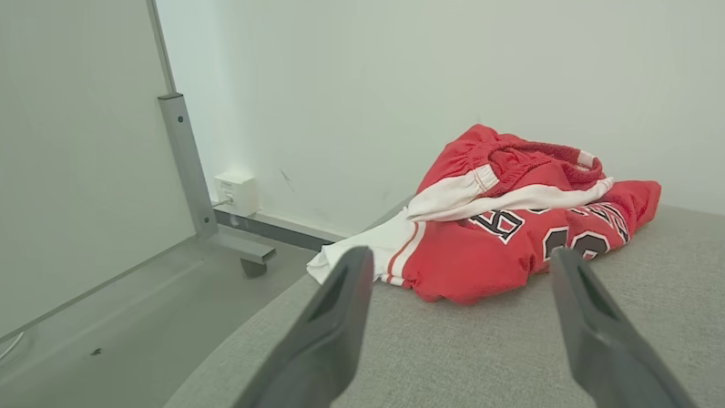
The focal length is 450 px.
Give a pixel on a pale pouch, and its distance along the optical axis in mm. not visible
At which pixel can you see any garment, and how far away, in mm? (517, 219), 324mm
